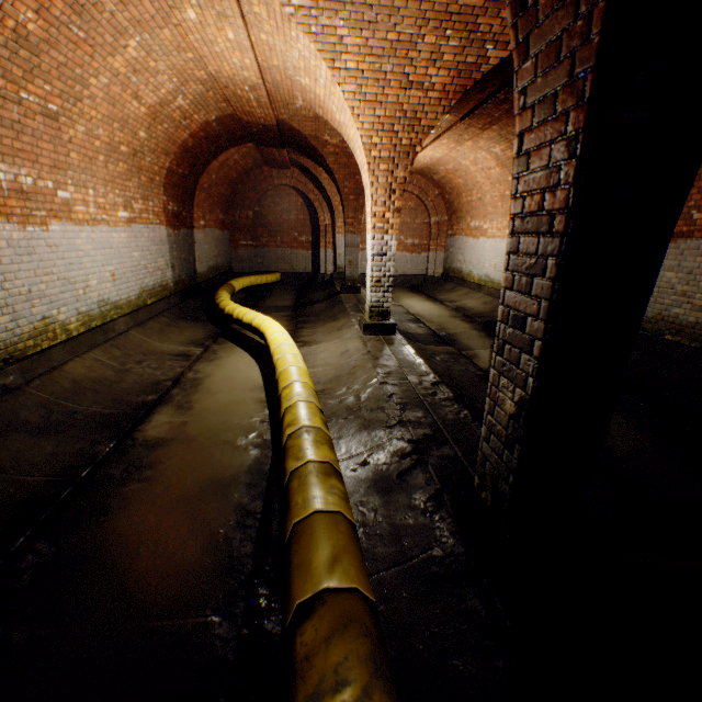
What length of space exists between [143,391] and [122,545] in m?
2.65

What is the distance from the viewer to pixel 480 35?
4.34 metres

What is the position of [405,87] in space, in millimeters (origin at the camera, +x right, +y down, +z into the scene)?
(758, -3684, 4902)

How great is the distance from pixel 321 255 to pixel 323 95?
33.2 feet

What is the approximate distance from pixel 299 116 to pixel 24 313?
6.90 metres

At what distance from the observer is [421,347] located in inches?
265

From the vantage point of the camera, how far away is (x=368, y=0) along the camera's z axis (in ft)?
12.9

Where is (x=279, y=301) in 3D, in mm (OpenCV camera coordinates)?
(-2527, -1755, 12344)

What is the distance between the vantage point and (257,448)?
12.7 feet

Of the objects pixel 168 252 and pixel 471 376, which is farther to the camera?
pixel 168 252

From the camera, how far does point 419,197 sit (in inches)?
606

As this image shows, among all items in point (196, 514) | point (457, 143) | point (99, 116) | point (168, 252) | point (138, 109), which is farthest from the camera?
point (457, 143)

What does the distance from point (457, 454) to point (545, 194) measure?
2.18m

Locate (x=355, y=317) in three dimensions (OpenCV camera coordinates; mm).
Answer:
(113, -765, 8023)

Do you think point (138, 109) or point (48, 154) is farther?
point (138, 109)

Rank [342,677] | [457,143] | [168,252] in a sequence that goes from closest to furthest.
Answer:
[342,677] < [168,252] < [457,143]

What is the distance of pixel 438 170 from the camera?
43.3 feet

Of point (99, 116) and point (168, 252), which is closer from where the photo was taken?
point (99, 116)

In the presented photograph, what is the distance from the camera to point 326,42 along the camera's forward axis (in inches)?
172

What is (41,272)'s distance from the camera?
4.60 metres

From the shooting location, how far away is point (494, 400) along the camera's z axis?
2.04 meters

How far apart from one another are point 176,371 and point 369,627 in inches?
200

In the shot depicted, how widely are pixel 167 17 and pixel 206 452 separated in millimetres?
5423
